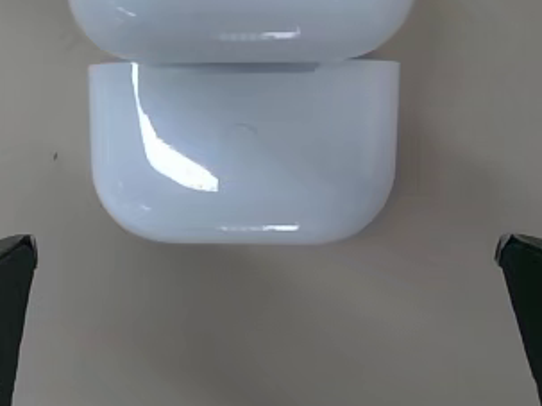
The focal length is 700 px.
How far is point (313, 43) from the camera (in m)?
0.10
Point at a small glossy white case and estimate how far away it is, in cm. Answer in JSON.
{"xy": [238, 127], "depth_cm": 10.9}
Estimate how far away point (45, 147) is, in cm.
12.7
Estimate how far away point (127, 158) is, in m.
0.11
